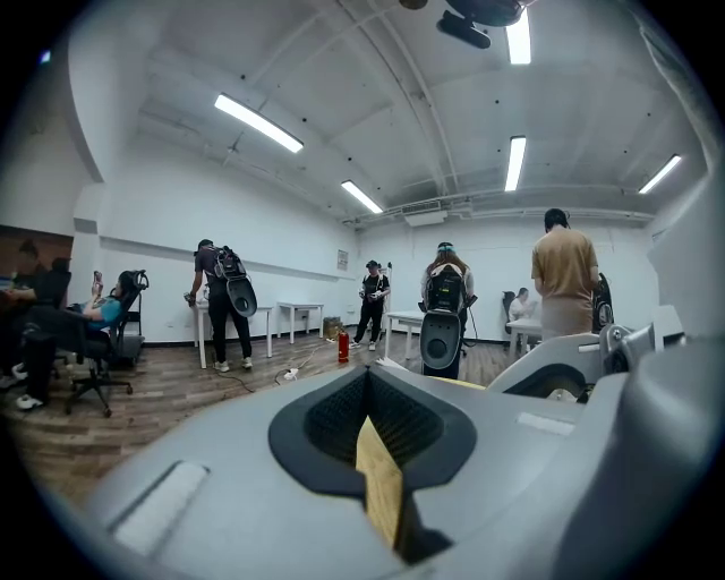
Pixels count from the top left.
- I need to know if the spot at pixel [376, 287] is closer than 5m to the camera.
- No.
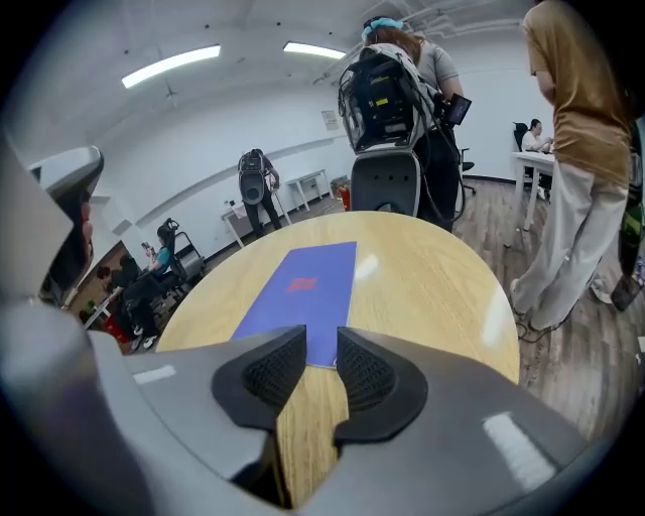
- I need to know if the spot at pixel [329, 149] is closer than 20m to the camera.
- Yes.
